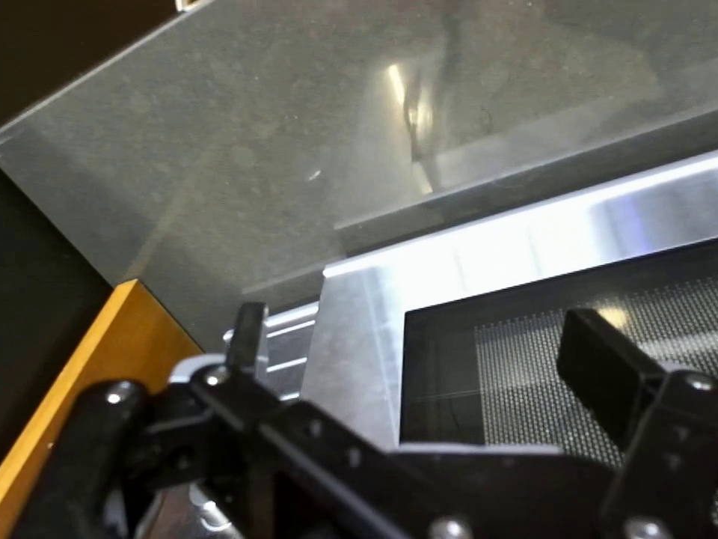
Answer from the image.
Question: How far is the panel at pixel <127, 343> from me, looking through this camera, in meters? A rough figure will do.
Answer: ~0.35 m

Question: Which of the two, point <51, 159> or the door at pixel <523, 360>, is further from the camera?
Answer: Point <51, 159>

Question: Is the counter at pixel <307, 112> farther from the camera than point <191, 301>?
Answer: No

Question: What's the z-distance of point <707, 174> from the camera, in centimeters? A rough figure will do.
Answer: ~23 cm

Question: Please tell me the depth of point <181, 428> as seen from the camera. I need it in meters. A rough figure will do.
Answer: ~0.11 m

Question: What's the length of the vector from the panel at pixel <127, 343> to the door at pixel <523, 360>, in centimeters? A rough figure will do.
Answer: ~25 cm

